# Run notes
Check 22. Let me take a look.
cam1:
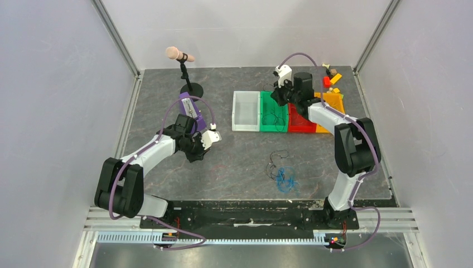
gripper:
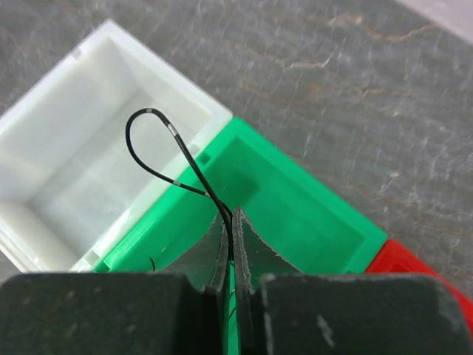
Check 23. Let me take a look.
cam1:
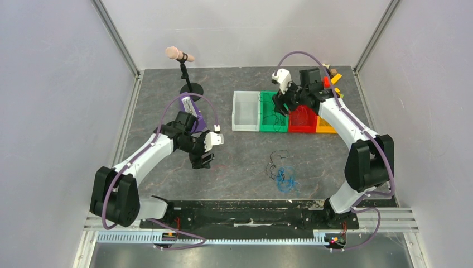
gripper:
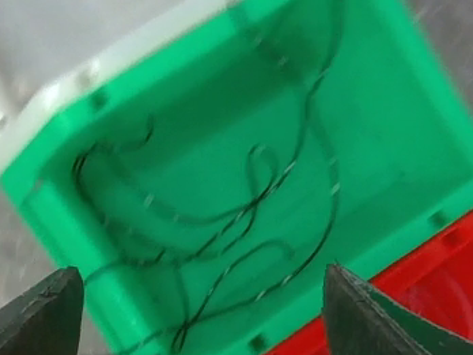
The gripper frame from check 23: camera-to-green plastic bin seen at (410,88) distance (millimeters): 260
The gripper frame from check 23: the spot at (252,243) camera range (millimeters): 304
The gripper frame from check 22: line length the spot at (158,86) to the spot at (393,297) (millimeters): 244
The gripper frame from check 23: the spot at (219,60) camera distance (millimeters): 254
